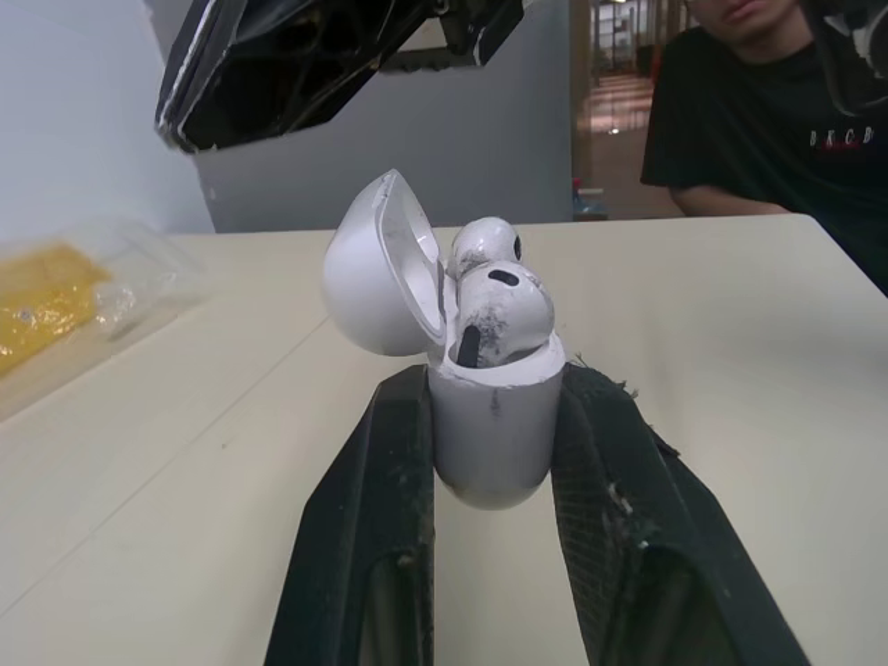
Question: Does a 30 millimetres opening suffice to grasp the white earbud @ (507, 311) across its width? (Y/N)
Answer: Y

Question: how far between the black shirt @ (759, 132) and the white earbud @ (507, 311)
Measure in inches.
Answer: roughly 37.4 inches

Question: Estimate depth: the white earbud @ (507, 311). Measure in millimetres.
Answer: roughly 76 millimetres

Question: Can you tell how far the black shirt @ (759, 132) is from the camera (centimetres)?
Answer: roughly 83.3 centimetres

